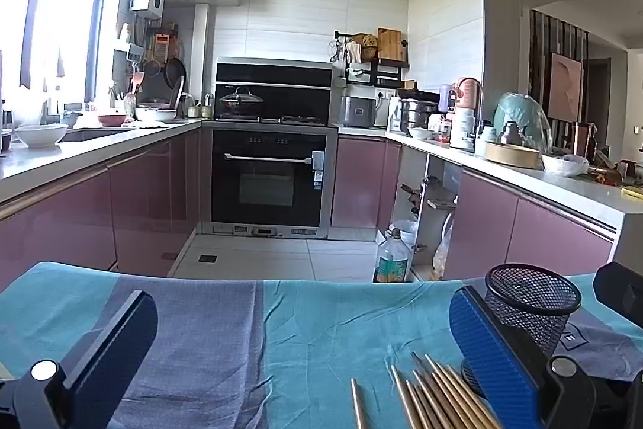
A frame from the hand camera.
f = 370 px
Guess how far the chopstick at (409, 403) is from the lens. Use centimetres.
Roughly 23.8 centimetres from the viewpoint.
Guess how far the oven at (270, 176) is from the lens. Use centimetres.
Roughly 241.1 centimetres from the viewpoint.
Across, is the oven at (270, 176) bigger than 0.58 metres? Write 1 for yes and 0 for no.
1
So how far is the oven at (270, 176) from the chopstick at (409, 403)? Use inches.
Best guess: 86.8 inches.
